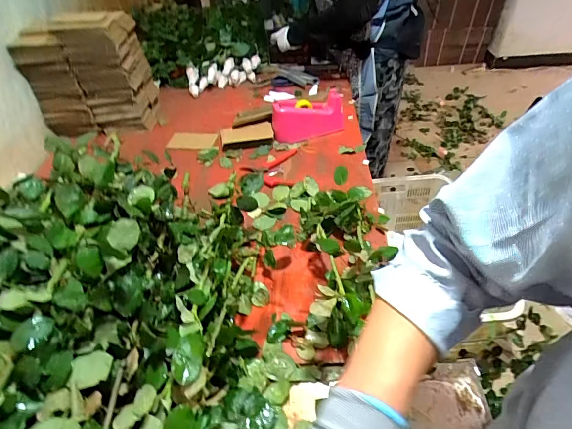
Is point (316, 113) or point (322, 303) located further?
point (316, 113)

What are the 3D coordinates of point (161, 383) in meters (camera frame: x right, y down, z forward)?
(-0.158, 0.215, 0.470)

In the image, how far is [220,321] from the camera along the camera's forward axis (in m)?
0.573

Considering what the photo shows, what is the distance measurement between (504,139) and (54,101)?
1.187m

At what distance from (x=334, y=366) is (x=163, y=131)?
36.64 inches

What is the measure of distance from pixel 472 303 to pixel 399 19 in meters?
1.357

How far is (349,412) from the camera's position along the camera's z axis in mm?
281

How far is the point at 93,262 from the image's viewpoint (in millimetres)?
514

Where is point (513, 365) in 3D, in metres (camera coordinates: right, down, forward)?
(0.842, 0.558, 1.370)

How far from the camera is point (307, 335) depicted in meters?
0.633

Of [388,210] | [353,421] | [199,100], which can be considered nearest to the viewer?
[353,421]

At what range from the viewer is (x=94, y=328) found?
0.518 metres

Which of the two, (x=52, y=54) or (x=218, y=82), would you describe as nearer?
(x=52, y=54)

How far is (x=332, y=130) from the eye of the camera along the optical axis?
1133 mm

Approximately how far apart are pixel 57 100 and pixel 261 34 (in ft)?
2.392

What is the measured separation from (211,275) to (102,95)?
0.750 metres

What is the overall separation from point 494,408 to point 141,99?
1.538m

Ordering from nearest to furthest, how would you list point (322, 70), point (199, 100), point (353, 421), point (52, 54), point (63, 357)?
point (353, 421)
point (63, 357)
point (52, 54)
point (199, 100)
point (322, 70)

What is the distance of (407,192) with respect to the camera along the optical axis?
5.679 feet

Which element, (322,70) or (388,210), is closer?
(322,70)

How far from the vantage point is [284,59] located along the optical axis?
57.10 inches

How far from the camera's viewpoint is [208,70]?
1.327 meters

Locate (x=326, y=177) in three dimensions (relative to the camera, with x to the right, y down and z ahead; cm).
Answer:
(10.2, -9.4, 94.1)
